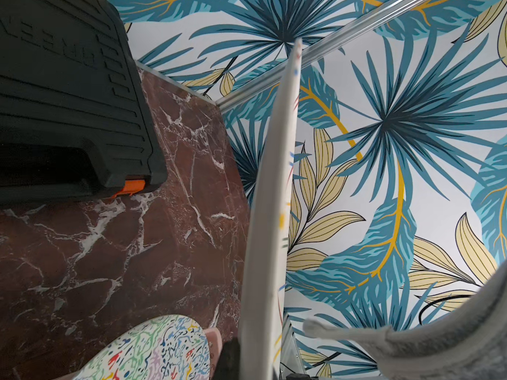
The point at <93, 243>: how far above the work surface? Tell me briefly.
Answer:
Its height is 0.0 cm.
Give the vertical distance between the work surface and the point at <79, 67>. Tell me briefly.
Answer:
It's 7.7 cm up.
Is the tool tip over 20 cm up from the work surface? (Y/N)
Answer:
Y
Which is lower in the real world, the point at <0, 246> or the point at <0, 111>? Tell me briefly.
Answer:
It's the point at <0, 246>.
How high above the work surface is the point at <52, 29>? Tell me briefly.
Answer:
It's 7.7 cm up.
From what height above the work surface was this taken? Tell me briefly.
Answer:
The camera is at 32.5 cm.
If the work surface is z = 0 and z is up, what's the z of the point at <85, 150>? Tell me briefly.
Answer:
Its height is 7.2 cm.
